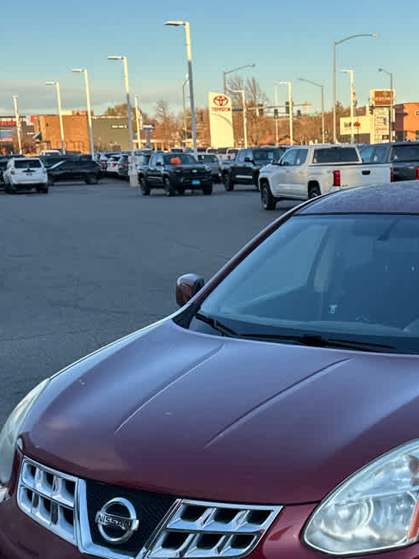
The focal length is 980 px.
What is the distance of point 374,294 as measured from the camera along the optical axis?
13.1 feet

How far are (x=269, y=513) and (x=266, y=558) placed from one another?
0.41 ft

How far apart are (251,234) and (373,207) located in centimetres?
1608

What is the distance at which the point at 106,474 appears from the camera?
2.91m

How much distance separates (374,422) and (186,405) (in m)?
0.64

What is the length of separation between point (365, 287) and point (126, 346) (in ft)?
3.30

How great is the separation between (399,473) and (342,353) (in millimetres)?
833

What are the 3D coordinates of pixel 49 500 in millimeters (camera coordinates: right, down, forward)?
(-495, 684, 3043)

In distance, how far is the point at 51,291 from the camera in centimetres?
1343

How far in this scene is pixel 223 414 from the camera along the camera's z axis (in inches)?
121

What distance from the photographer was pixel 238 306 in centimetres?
426

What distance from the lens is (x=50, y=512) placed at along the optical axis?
9.95 feet

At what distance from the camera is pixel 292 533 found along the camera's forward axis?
2.59 m

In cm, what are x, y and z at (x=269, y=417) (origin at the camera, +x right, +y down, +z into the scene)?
(18, 43, 301)

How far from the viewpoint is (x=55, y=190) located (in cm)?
5268

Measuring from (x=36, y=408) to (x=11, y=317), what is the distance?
800cm

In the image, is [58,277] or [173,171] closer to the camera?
[58,277]

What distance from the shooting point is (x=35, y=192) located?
162 feet

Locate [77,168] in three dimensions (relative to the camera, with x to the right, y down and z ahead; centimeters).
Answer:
(-770, -642, 6051)
